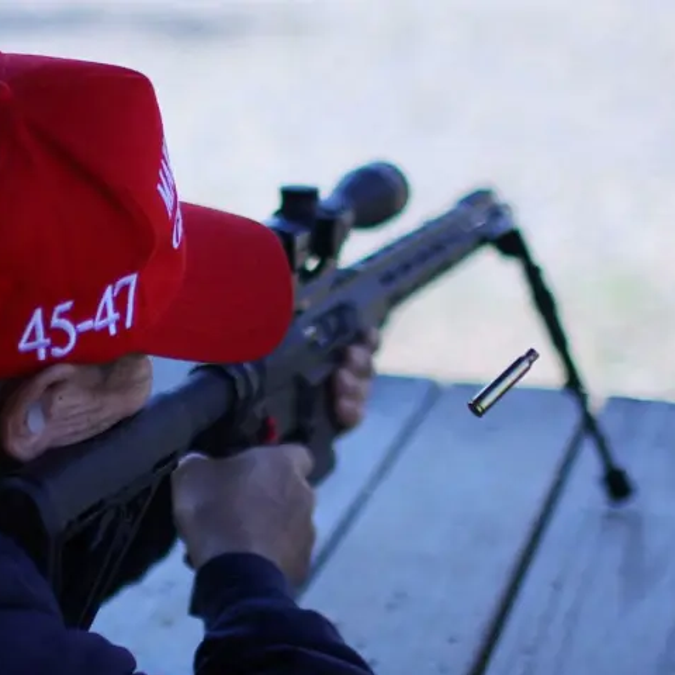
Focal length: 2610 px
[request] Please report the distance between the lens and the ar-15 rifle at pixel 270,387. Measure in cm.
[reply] 153
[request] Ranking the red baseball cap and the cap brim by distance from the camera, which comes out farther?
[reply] cap brim
